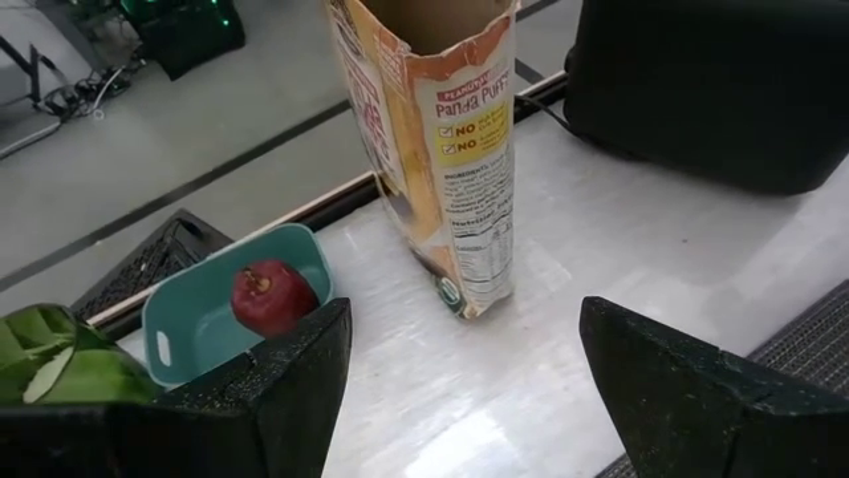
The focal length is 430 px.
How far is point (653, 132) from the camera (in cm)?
41.3
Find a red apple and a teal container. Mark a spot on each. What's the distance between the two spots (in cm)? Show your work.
Red apple: pixel (272, 299), depth ≈ 32.6 cm
Teal container: pixel (195, 336), depth ≈ 39.7 cm
Offset in the image plane ≈ 10.8 cm
Depth offset = 39.7 − 32.6 = 7.1 cm
Total distance = √(offset in the image plane² + depth offset²) = √(10.8² + 7.1²) = 12.9 cm
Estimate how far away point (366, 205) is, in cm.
47.3
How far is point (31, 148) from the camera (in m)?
2.10
